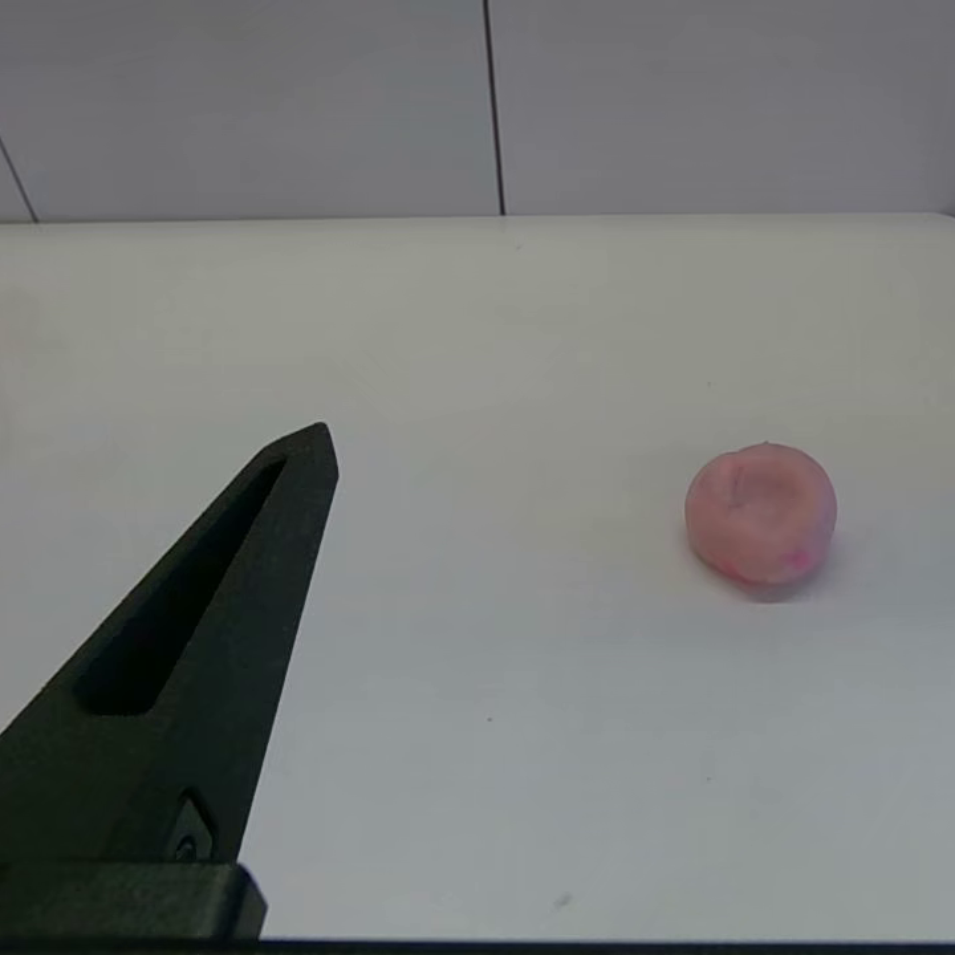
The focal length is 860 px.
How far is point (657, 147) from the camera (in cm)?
61.4
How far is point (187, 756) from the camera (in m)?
0.080
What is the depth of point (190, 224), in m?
0.674
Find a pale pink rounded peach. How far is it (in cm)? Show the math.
Location: (759, 499)
Opposite edges: (685, 513), (836, 513)
Span in the image = 836 - 685 = 151 px
Real span ≈ 5.9 cm
Depth = focal length * real span / span in the image = 860 * 5.9 / 151 = 33.6 cm
